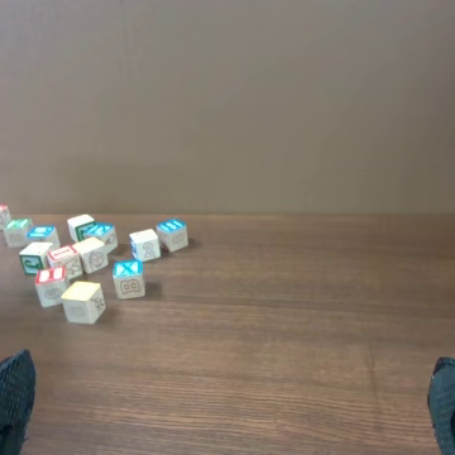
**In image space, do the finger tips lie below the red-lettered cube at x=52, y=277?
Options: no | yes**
yes

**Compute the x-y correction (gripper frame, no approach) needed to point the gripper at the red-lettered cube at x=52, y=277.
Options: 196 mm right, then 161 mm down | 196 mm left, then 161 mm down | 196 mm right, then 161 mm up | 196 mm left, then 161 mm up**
196 mm left, then 161 mm down

